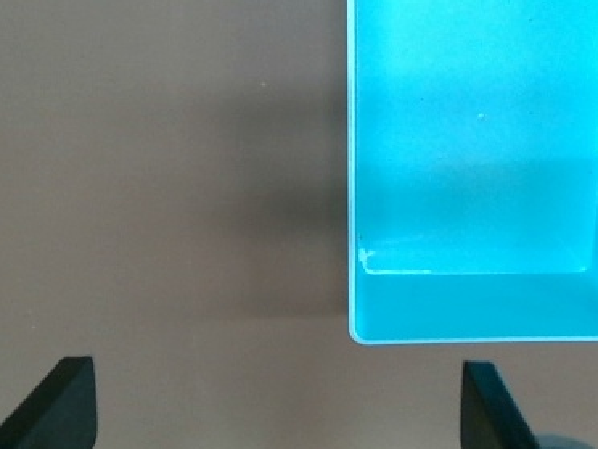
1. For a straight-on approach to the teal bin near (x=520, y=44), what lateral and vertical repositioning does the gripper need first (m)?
right: 0.180 meters, up: 0.107 meters
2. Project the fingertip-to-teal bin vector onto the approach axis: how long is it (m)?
around 0.378 meters
